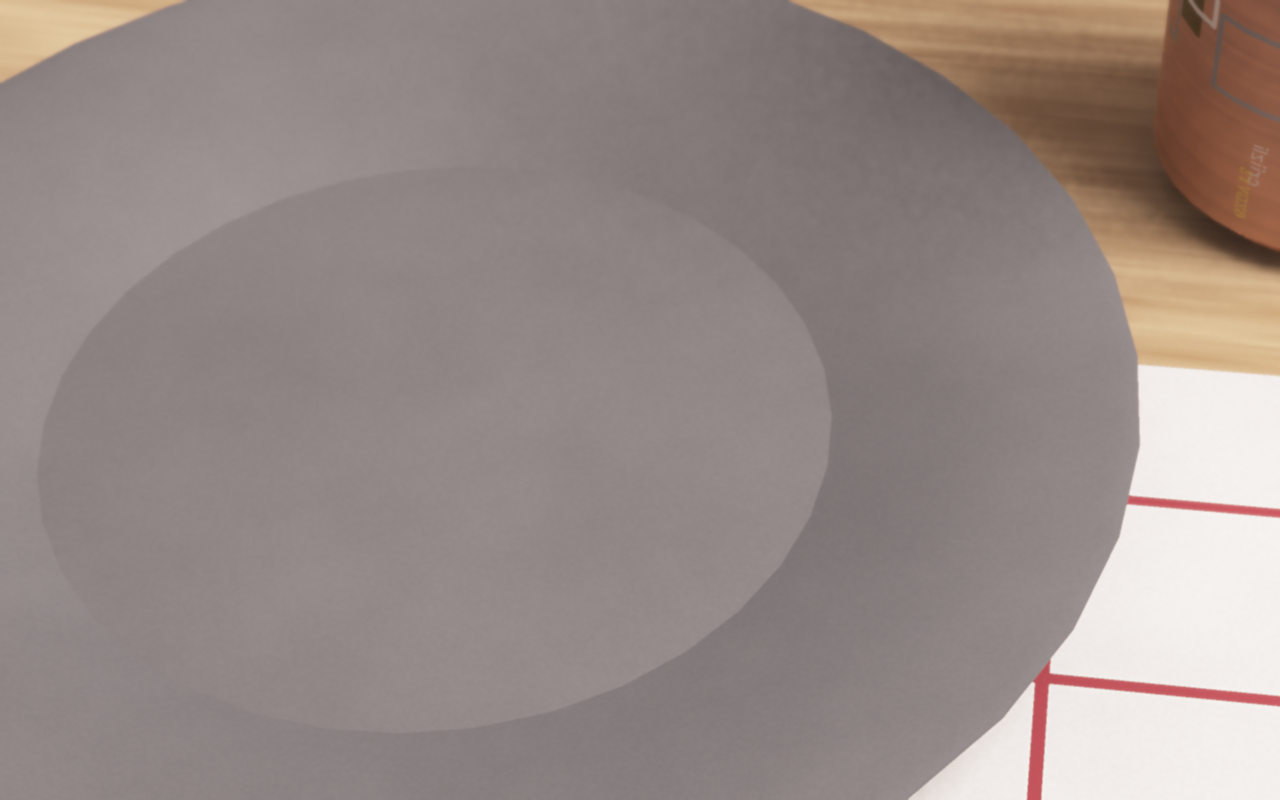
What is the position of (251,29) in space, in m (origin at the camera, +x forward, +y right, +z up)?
(0.488, -0.071, 0.068)

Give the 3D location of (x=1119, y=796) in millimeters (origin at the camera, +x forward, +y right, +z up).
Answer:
(376, 68, -56)

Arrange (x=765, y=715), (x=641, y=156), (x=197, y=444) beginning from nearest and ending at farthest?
(x=765, y=715) < (x=197, y=444) < (x=641, y=156)

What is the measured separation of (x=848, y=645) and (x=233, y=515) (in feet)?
0.329

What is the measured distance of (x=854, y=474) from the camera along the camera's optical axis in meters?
0.414

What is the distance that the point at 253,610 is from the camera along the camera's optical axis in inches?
15.81

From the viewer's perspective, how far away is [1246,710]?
0.386m

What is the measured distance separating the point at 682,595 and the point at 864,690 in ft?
0.124

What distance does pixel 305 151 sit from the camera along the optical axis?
0.475 metres

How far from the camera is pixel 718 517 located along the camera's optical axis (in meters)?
0.412

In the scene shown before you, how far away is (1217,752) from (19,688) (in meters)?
0.172

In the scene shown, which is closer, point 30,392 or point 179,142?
point 30,392

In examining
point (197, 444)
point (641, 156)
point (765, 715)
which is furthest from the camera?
point (641, 156)

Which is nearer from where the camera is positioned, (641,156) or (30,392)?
(30,392)

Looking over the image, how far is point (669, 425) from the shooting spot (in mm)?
426

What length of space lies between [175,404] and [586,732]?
3.90 inches

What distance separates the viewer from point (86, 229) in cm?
45.9

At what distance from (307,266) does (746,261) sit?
75 millimetres

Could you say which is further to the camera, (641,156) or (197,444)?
(641,156)

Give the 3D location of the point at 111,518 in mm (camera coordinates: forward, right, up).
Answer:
(416, -83, -19)

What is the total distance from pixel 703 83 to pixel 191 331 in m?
0.102

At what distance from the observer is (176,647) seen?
397mm

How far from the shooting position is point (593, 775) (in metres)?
0.369
